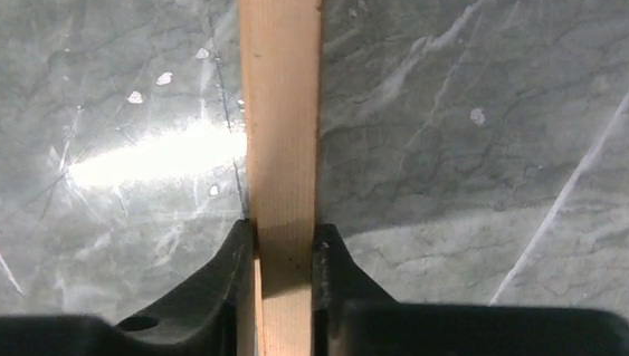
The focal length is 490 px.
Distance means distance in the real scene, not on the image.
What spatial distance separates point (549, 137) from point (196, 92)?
9.7 centimetres

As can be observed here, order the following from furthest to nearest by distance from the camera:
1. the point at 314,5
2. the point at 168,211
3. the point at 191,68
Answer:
1. the point at 168,211
2. the point at 191,68
3. the point at 314,5

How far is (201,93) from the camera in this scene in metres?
0.13

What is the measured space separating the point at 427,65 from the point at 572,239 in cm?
7.4

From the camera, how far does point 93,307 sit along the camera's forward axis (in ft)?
0.59

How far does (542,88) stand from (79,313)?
0.575 feet

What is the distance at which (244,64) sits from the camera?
0.381 feet

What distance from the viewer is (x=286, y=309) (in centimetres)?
14.5

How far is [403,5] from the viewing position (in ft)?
0.38

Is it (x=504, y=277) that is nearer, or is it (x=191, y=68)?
(x=191, y=68)

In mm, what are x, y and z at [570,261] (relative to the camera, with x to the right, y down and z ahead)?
(81, 27, 154)

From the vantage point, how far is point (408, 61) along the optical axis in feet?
0.40

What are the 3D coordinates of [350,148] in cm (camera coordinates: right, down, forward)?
(1.0, -0.8, 13.8)

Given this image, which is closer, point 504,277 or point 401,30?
point 401,30

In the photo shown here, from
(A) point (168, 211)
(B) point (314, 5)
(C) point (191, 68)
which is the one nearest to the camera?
(B) point (314, 5)

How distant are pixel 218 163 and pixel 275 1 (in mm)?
54

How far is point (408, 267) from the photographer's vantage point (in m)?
0.16

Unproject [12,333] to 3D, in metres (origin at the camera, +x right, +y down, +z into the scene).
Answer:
(-0.020, 0.011, 0.033)

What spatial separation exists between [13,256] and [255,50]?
0.402ft

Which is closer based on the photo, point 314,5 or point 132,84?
point 314,5

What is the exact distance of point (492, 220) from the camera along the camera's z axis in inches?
5.80

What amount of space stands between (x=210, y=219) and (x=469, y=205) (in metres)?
0.08

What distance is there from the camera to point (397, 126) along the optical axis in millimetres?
133
